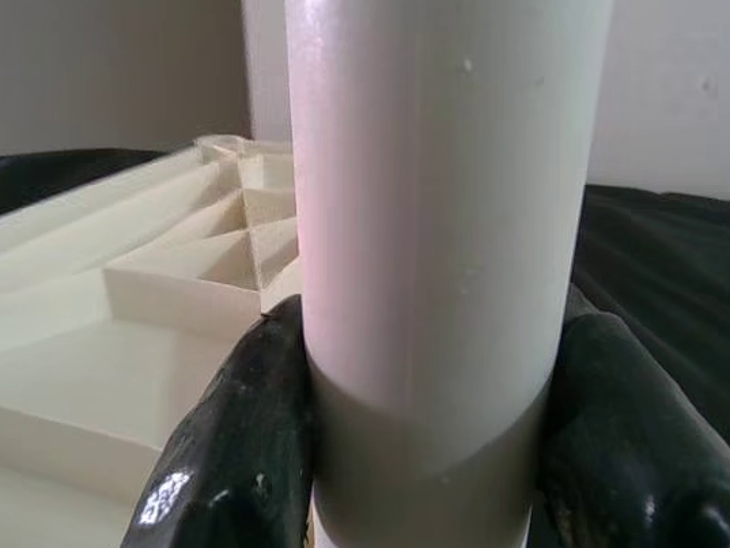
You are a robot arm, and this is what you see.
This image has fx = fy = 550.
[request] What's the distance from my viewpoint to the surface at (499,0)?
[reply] 5.3 centimeters
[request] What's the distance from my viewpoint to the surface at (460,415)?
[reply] 6.6 centimeters
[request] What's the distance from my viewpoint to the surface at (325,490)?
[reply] 7.8 centimeters
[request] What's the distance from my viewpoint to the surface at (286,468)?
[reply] 6.2 centimeters
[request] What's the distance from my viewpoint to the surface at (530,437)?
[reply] 7.2 centimeters
